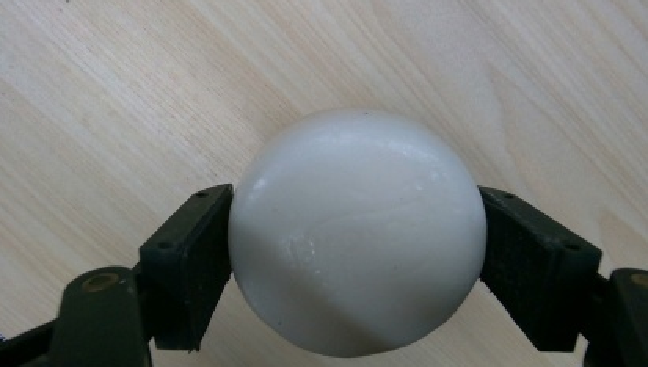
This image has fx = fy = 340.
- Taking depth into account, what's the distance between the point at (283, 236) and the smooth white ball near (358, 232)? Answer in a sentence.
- Going straight from the point at (283, 236) to the smooth white ball near (358, 232) covers 1.6 cm.
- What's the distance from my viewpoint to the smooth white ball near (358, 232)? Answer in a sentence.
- From the look of it, the smooth white ball near (358, 232) is 7.1 cm from the camera.
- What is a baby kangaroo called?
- A joey
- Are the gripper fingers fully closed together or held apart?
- Held apart
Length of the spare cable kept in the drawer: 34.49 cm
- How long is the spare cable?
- 34.49 cm
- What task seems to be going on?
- A gripper seems to be grasping a rounded white object.
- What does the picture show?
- A smooth, rounded whitish object sits between two dark gripper fingers above a pale wood-grain surface.
